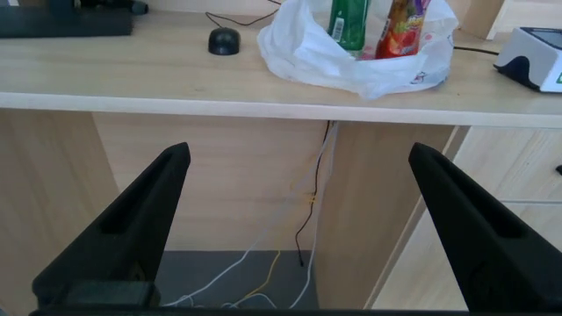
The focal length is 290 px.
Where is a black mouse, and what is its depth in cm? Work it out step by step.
Location: (225, 36)
Opposite edges: (209, 41), (240, 41)
Span in the image = 240 - 209 = 31 px
Actual span ≈ 4.9 cm
Depth = focal length × actual span / span in the image = 290 × 4.9 / 31 = 45.8 cm
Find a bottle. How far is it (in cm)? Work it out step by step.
Location: (346, 35)
Opposite edges: (329, 23), (365, 28)
Span in the image = √((365 - 329)² + (28 - 23)²) = 36 px
Actual span ≈ 5.7 cm
Depth = focal length × actual span / span in the image = 290 × 5.7 / 36 = 45.9 cm
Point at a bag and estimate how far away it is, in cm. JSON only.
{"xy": [305, 57], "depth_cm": 30.8}
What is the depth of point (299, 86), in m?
0.374
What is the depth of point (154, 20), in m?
0.589
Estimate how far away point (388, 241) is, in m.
0.569
